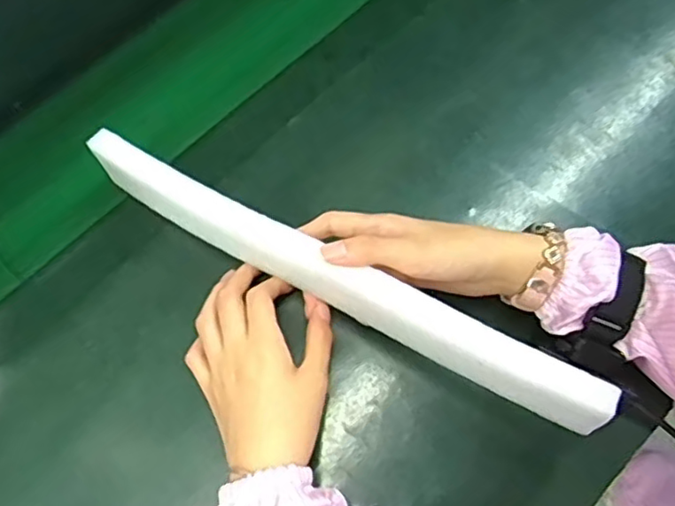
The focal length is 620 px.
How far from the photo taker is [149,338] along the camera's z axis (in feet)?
1.46

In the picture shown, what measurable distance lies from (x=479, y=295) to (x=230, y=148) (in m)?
0.23

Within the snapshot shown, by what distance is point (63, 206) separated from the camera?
0.49 m

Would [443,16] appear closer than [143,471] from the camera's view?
No

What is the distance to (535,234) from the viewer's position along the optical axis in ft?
1.34

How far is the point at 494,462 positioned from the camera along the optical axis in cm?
42.0

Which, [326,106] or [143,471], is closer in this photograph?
[143,471]

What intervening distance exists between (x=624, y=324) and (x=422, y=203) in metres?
0.17

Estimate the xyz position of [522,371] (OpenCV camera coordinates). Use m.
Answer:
(0.104, 0.067, 0.351)

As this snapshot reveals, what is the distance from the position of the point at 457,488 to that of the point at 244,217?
227 millimetres

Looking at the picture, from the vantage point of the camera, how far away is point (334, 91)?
0.52 m

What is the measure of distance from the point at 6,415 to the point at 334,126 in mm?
319

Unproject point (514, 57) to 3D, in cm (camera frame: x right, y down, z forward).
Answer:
(14.8, -16.4, 52.3)

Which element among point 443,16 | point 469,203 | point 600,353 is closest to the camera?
point 600,353

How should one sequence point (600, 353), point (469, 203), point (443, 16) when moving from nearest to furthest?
point (600, 353) < point (469, 203) < point (443, 16)

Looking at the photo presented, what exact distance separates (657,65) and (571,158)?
0.12 m

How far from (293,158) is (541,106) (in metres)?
0.20

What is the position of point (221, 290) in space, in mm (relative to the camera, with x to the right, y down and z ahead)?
(-79, 26, 425)

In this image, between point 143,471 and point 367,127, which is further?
point 367,127

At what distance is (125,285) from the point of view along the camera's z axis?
46.0 cm

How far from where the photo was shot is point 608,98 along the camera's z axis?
0.51 metres

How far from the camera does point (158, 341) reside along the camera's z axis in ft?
1.46

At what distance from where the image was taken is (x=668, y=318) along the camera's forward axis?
394 mm
